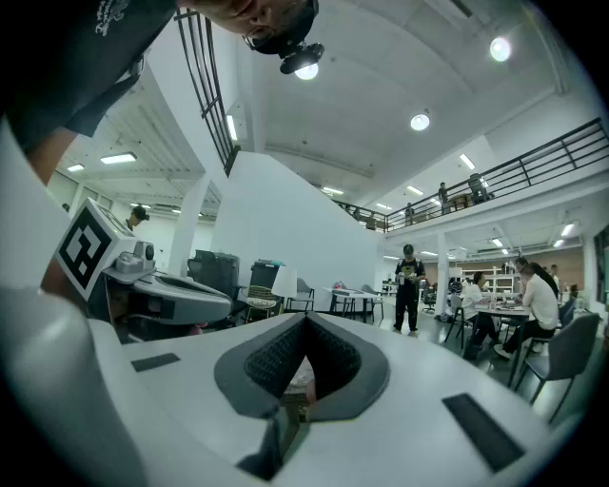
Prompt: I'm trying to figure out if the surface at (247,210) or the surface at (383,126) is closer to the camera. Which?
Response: the surface at (247,210)

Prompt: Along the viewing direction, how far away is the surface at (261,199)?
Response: around 9.6 feet

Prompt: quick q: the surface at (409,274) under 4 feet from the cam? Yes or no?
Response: no

